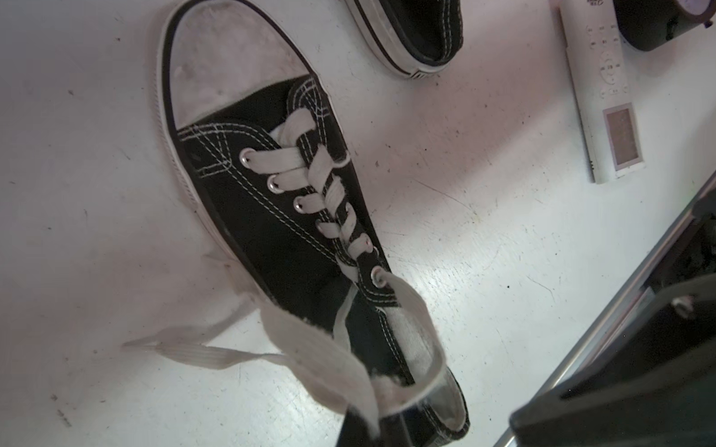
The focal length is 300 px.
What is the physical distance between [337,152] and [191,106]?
0.080 meters

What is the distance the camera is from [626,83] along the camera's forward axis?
252 mm

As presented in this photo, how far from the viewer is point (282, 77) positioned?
184 millimetres

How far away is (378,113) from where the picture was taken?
0.207 metres

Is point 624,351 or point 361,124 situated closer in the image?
point 624,351

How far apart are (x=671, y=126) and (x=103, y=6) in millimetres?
468

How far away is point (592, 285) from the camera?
25.7cm

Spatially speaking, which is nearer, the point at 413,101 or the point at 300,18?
the point at 300,18

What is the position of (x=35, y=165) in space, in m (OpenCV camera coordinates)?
(-0.158, -0.026, 0.157)

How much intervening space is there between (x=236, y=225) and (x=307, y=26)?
0.411 ft

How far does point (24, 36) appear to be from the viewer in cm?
15.8

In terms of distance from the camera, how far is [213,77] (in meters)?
0.173

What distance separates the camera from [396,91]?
21.2cm

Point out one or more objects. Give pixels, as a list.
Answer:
- white lace (313, 345)

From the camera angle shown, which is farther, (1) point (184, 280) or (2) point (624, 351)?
(1) point (184, 280)

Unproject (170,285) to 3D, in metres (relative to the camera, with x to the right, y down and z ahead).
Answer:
(-0.103, 0.033, 0.170)

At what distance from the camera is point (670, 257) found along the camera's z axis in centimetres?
27.9

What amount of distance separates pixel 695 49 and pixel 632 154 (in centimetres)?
17.6
